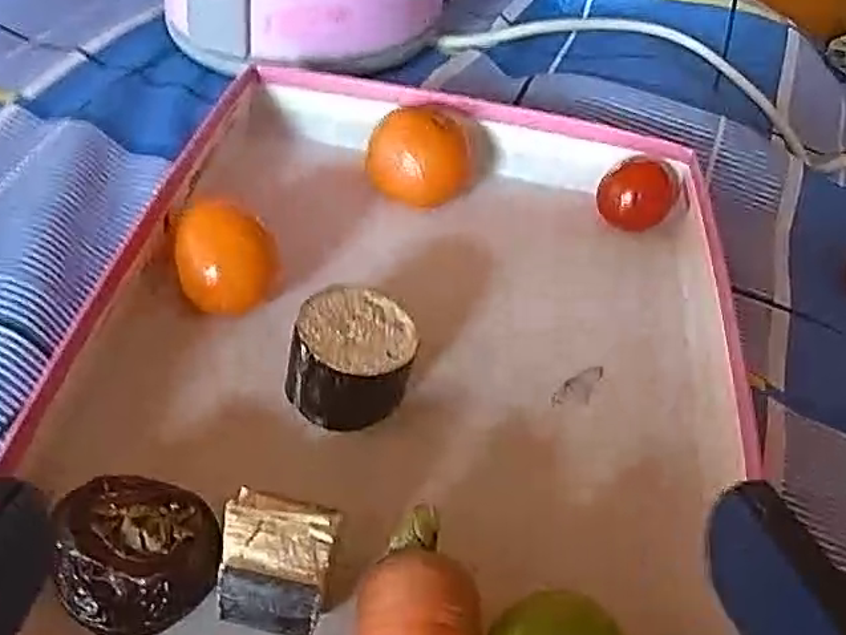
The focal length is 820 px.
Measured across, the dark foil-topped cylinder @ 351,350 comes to 33 millimeters.
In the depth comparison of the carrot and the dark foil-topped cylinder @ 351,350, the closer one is the carrot.
